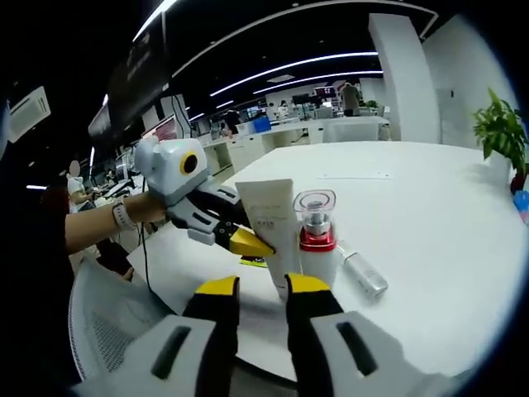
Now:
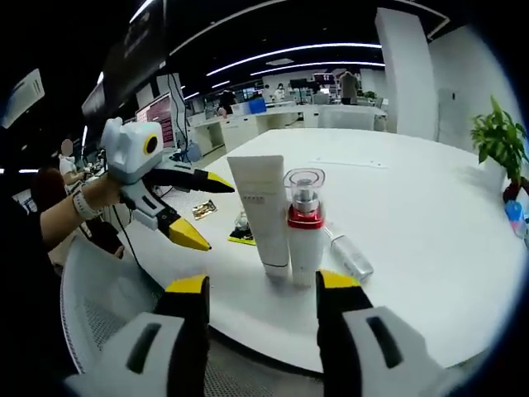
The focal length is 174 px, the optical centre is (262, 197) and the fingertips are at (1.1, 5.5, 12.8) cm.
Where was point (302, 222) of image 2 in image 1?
[314, 246]
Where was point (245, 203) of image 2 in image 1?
[256, 228]
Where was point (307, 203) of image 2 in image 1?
[318, 225]
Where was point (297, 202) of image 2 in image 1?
[308, 225]
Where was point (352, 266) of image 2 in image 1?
[366, 283]
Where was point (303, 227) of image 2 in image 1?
[316, 249]
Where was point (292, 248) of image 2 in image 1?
[305, 270]
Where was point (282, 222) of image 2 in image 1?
[293, 246]
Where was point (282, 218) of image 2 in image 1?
[293, 242]
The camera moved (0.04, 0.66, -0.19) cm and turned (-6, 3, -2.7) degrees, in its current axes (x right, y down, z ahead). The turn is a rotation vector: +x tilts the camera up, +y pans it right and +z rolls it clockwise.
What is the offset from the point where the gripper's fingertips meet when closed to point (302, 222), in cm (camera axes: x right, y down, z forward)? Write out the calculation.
In image 1: (314, 246)
Lens distortion: small
Corrected for the turn = (314, 246) rotated by (6, -3, 2.7) degrees = (301, 228)
Parallax in y = 228 − 222 = 6 px, too small to triangulate
Depth by eye ≈ 16.1 cm
Right of the camera = (x − centre x) × depth ÷ focal length = (302 − 262) × 16.1 ÷ 174 = 3.7 cm
Down from the camera = (y − centre y) × depth ÷ focal length = (222 − 197) × 16.1 ÷ 174 = 2.3 cm
From the fingertips = (right, down, depth) − fingertips = (3.7, 2.3, 16.1) − (1.1, 5.5, 12.8) = (2.6, -3.2, 3.3) cm
Would the fingertips close on that exact spot? no
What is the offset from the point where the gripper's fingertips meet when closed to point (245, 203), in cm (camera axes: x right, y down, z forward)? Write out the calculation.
In image 1: (256, 228)
Lens distortion: small
Corrected for the turn = (256, 228) rotated by (6, -3, 2.7) degrees = (246, 209)
Parallax in y = 209 − 203 = 6 px, too small to triangulate
Depth by eye ≈ 19.0 cm
Right of the camera = (x − centre x) × depth ÷ focal length = (245 − 262) × 19.0 ÷ 174 = -1.9 cm
Down from the camera = (y − centre y) × depth ÷ focal length = (203 − 197) × 19.0 ÷ 174 = 0.7 cm
From the fingertips = (right, down, depth) − fingertips = (-1.9, 0.7, 19.0) − (1.1, 5.5, 12.8) = (-3.0, -4.8, 6.2) cm
Would the fingertips close on that exact spot? no
